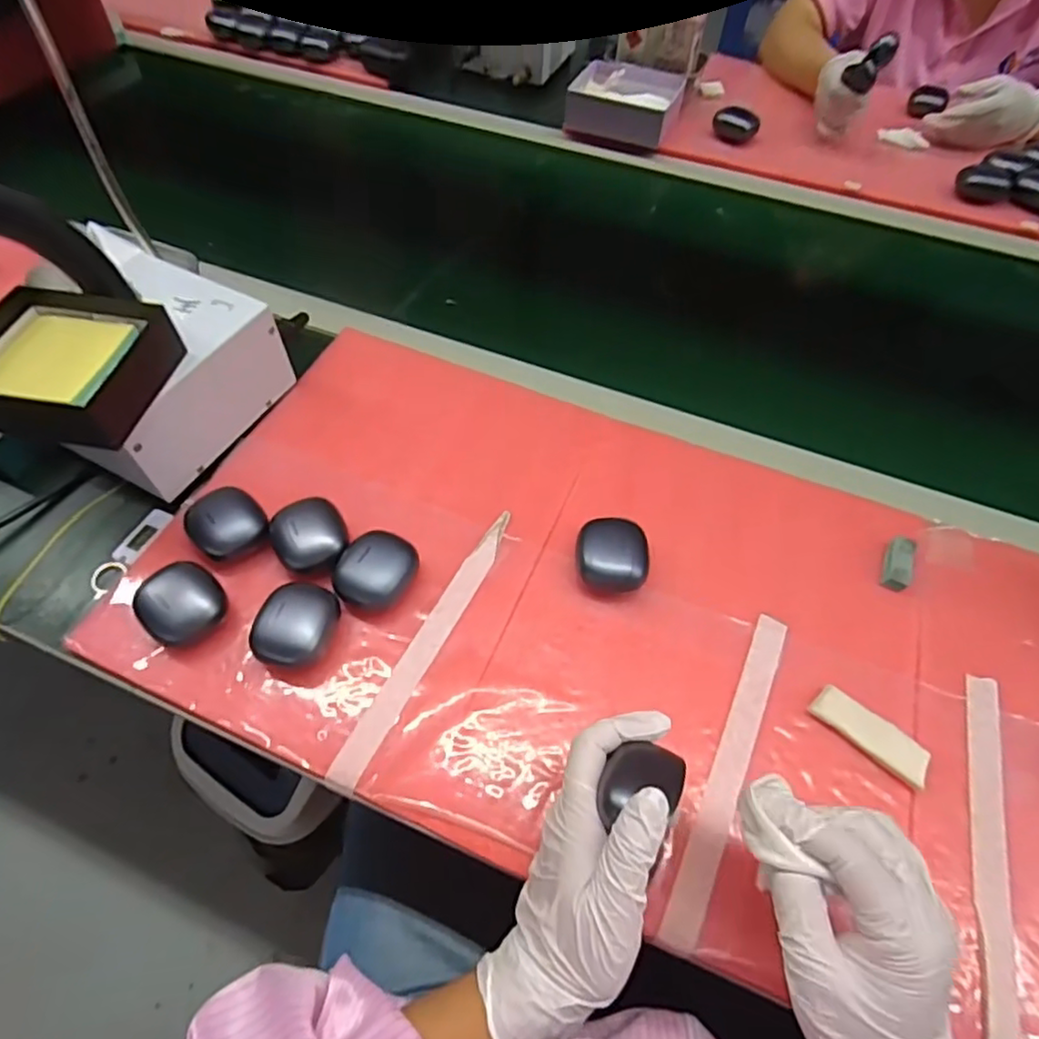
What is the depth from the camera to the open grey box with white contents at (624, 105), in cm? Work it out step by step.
Opposite edges: (566, 91), (677, 115)
Real size across the line of sight ≈ 15.0 cm
Size in pixels = √((677 − 566)² + (115 − 91)²) = 114 px
Focal length ≈ 630 px
Distance from the camera = focal length × real size / size in pixels = 630 × 15.0 / 114 = 82.9 cm
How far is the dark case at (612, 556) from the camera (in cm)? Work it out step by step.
Opposite edges: (611, 517), (611, 596)
Real size across the line of sight ≈ 5.6 cm
Size in pixels = 596 − 517 = 79 px
Distance from the camera = focal length × real size / size in pixels = 630 × 5.6 / 79 = 44.7 cm
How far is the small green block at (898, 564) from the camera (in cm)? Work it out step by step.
Opposite edges: (902, 536), (895, 591)
Real size across the line of sight ≈ 4.0 cm
Size in pixels = √((902 − 895)² + (591 − 536)²) = 55 px
Distance from the camera = focal length × real size / size in pixels = 630 × 4.0 / 55 = 45.8 cm
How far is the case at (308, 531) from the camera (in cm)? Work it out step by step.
Opposite edges: (268, 534), (348, 535)
Real size across the line of sight ≈ 5.7 cm
Size in pixels = √((348 − 268)² + (535 − 534)²) = 80 px
Distance from the camera = focal length × real size / size in pixels = 630 × 5.7 / 80 = 44.9 cm
